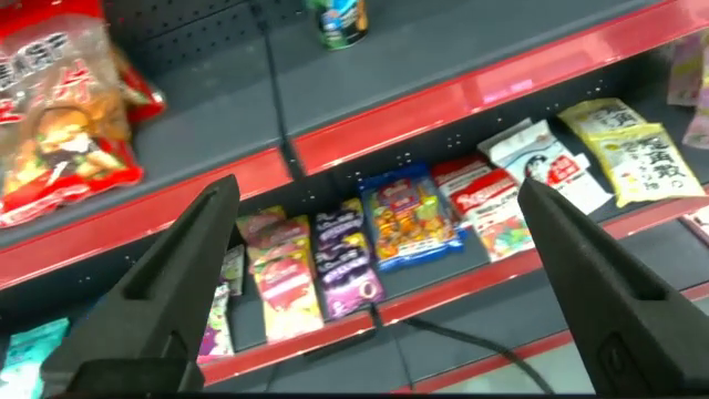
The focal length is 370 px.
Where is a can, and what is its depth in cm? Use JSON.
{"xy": [346, 29], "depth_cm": 45.2}
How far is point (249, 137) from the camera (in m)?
0.39
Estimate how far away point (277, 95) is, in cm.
43.6
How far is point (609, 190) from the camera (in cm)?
69.2
